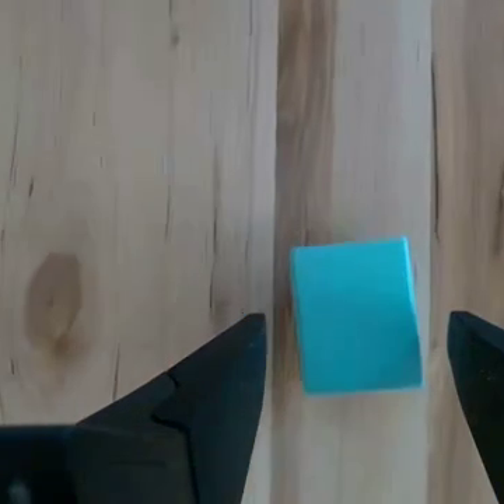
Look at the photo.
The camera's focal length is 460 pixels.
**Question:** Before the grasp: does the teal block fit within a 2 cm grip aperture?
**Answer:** no

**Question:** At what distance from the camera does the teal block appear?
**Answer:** 11.4 cm

